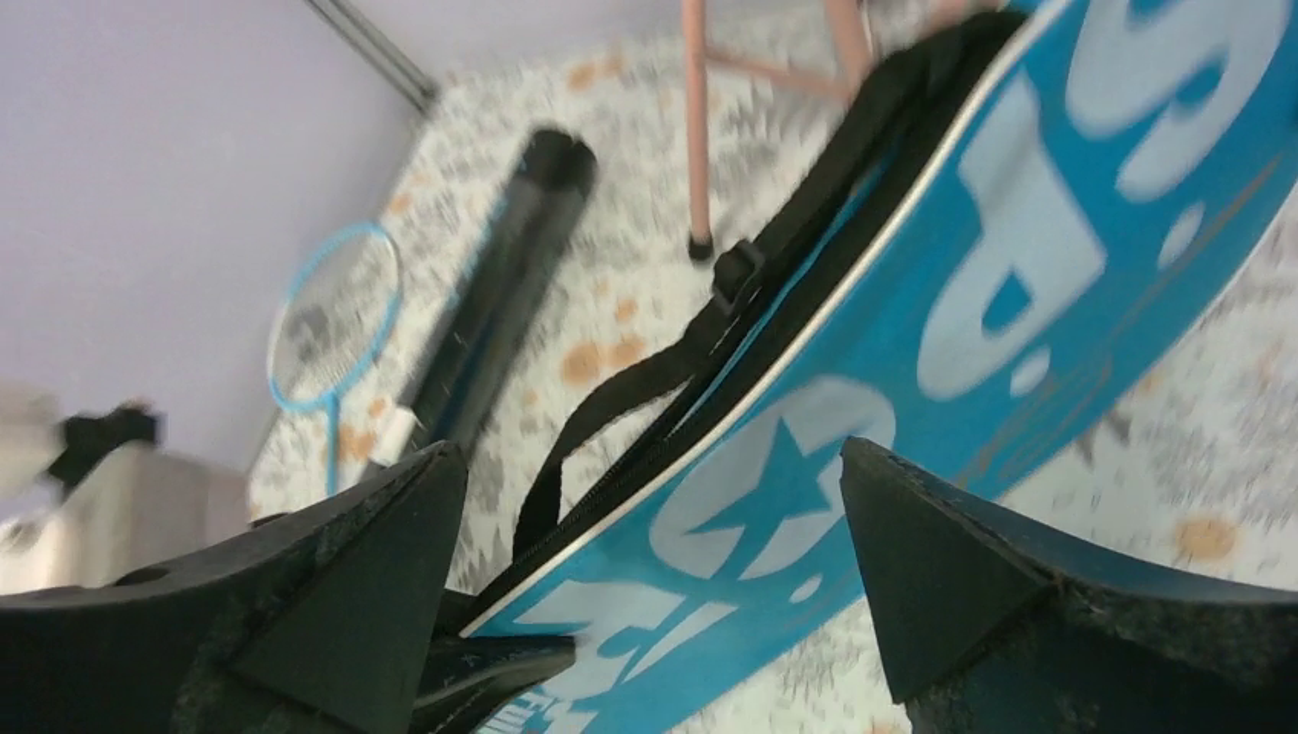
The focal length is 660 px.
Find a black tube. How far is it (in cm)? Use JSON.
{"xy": [479, 332], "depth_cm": 52.5}
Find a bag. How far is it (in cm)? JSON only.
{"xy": [1015, 228], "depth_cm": 20.0}
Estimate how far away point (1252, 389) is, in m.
0.31
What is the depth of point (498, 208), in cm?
55.3
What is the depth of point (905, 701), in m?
0.11
